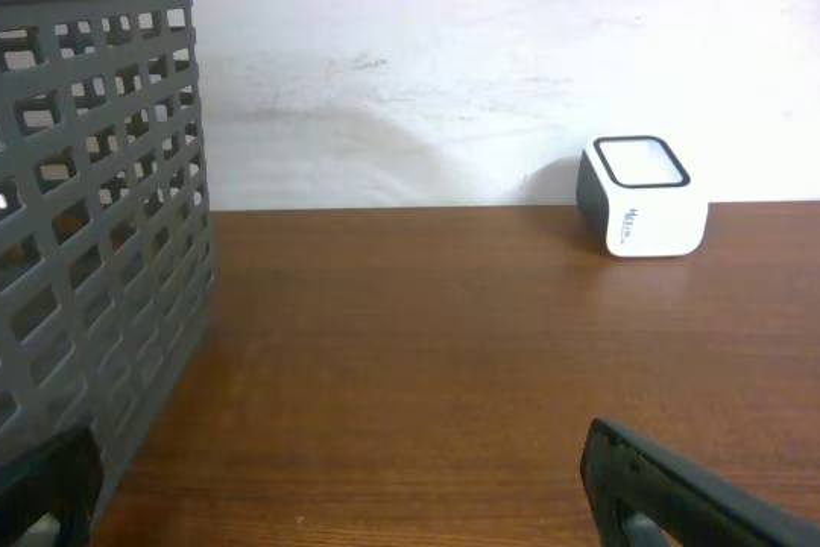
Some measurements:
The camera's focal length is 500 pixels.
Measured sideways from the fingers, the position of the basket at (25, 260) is 12.6 cm left.
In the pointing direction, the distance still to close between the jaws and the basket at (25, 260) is 10.5 cm.
